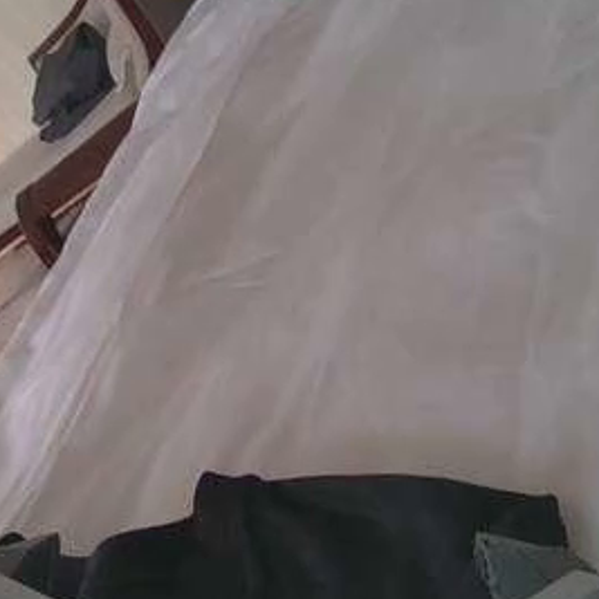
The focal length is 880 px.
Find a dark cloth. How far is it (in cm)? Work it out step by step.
Position in the image: (75, 79)
Edges: (33, 117), (105, 46)
Size in the image = √((105 - 33)² + (117 - 46)²) = 101 px
Actual size ≈ 38.3 cm
Depth = focal length · actual size / size in the image = 880 · 38.3 / 101 = 333.7 cm
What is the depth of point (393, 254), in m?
0.426
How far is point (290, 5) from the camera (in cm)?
90.2
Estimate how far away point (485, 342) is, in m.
0.334
